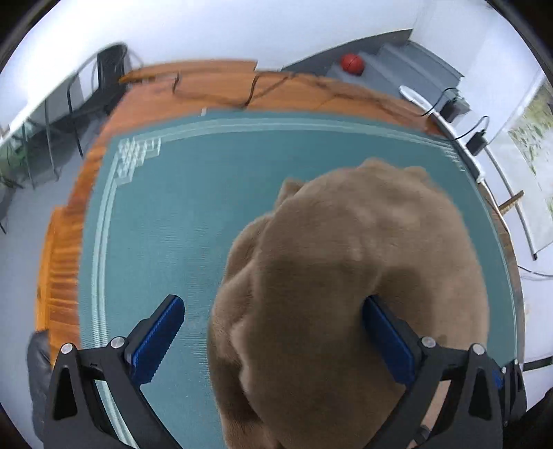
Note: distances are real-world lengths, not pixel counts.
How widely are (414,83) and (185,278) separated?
5.931 ft

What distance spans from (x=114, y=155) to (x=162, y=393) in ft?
1.003

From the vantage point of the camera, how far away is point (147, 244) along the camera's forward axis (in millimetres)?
188

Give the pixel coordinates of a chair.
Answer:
[104, 76]

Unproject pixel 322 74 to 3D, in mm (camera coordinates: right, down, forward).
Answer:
(418, -1362, 1377)

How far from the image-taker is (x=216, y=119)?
27.7 centimetres

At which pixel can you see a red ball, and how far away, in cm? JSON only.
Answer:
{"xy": [352, 63], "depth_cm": 117.1}

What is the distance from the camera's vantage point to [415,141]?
0.340 metres

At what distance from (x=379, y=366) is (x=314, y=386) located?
1.47 inches

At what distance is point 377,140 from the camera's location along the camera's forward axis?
0.309 meters

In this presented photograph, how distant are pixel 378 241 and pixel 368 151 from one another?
239mm

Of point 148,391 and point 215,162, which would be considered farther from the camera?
point 215,162

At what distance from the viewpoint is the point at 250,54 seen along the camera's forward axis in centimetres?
111.7

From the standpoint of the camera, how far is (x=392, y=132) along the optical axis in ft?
1.092

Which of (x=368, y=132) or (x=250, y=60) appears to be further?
(x=250, y=60)

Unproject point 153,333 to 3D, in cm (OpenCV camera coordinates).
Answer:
(-5.0, 4.0, 7.2)

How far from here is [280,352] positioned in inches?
3.46

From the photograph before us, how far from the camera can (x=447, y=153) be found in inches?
14.23

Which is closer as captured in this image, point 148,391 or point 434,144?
point 148,391

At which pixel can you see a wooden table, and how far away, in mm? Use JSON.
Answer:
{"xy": [207, 90], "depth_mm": 321}
